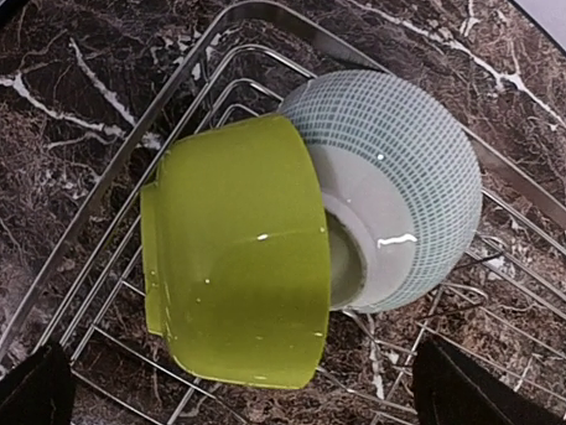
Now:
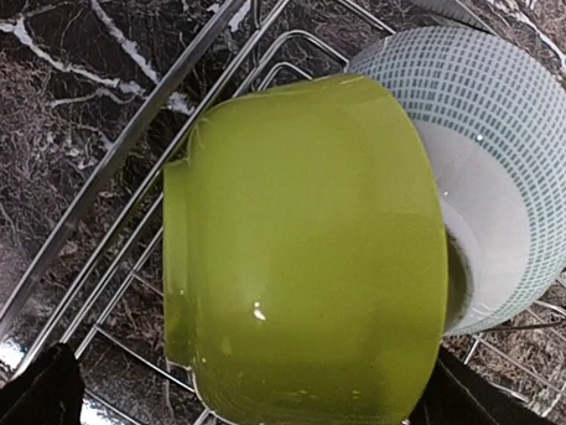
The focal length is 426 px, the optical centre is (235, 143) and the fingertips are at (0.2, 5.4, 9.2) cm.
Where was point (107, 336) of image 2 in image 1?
[102, 334]
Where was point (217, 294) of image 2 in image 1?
[178, 278]
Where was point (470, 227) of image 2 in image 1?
[364, 224]
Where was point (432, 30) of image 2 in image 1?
[339, 74]
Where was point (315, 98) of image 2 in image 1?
[243, 134]
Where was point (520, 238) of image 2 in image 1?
[406, 232]
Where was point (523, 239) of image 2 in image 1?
[409, 233]
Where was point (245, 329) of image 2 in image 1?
[199, 302]
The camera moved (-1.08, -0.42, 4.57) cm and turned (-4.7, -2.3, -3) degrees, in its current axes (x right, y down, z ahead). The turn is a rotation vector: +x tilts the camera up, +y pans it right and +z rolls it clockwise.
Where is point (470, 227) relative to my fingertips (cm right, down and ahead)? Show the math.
Match in image 1: (364, 224)
Lens distortion: too large to triangulate
Depth by eye ≈ 9.2 cm
Right of the camera ≈ 5.8 cm
Down from the camera ≈ 2.1 cm
From the fingertips = (right, down, depth) - fingertips = (5.8, 2.1, 9.2) - (0.2, 5.4, 9.2) = (5.6, -3.3, 0.0) cm
Between the fingers? no
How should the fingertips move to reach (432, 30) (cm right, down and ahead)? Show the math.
Match in image 1: (339, 74)
Lens distortion: too large to triangulate
Depth by eye ≈ 11.7 cm
Right of the camera ≈ 6.0 cm
Down from the camera ≈ -3.4 cm
From the fingertips = (right, down, depth) - fingertips = (6.0, -3.4, 11.7) - (0.2, 5.4, 9.2) = (5.8, -8.8, 2.5) cm
Between the fingers? no
